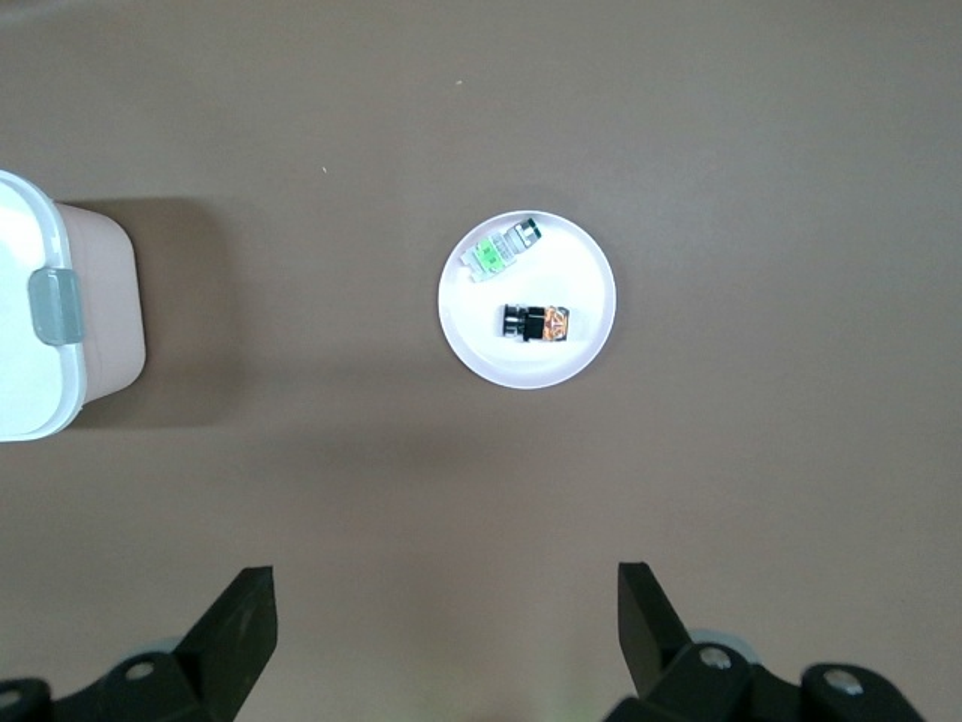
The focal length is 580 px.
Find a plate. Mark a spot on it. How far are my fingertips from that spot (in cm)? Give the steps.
Where the fingertips would meet: pixel (446, 575), depth ≈ 16.4 cm
Plate: pixel (562, 271), depth ≈ 61.4 cm
Forward = object depth − fingertip depth = 61.4 − 16.4 = 45.0 cm
Right of the fingertips ≈ 9.4 cm
Down from the fingertips ≈ -15.7 cm
Distance = √(forward² + right² + down²) = √(45.0² + 9.4² + (-15.7)²) = 48.6 cm
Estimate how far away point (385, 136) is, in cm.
60.9
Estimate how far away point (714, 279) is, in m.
0.607
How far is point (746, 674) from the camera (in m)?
0.100
